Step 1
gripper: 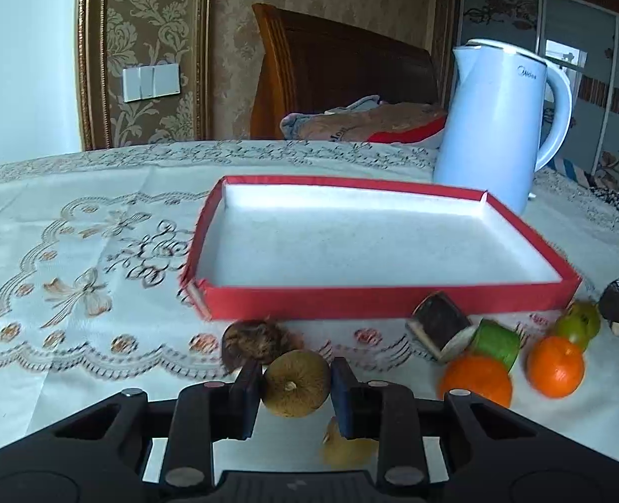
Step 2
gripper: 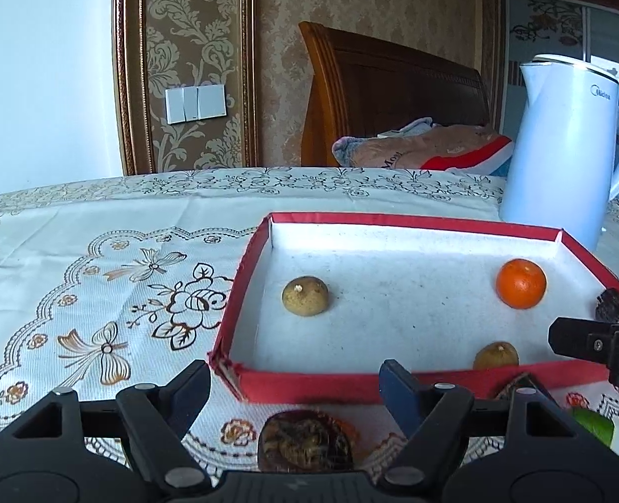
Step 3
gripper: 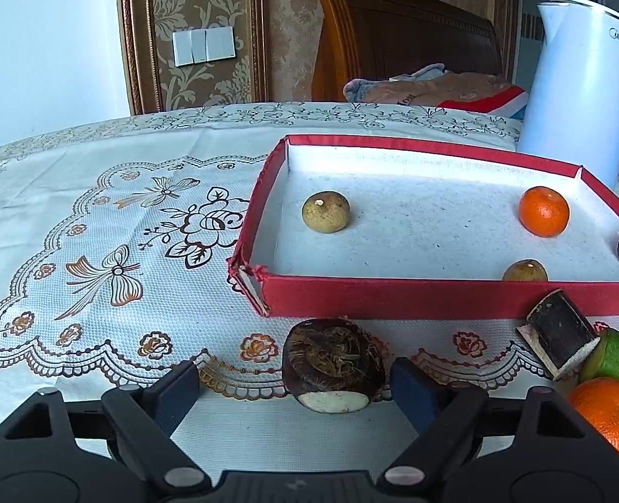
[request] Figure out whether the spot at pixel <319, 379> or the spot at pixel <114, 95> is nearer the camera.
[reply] The nearer one is the spot at pixel <319, 379>.
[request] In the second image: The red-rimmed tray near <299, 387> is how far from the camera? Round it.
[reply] Roughly 7 inches from the viewpoint.
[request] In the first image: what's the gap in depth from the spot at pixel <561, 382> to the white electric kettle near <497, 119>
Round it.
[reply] Roughly 9 inches farther from the camera.
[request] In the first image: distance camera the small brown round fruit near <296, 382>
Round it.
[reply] It's 5 inches away.
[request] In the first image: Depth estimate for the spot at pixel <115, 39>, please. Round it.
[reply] I'd estimate 28 inches.
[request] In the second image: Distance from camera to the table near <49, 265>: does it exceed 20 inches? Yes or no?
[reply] No
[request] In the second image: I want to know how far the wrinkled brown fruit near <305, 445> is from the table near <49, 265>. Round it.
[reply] Somewhere around 13 inches.
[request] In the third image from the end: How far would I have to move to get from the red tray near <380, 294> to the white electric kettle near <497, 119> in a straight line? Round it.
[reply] 13 inches or so.
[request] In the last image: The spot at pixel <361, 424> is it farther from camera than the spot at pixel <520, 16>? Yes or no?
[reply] No
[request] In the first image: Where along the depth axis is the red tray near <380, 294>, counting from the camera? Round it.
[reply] 9 inches or so.
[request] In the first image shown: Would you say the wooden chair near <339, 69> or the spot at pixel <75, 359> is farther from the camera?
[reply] The wooden chair near <339, 69>, I'd say.
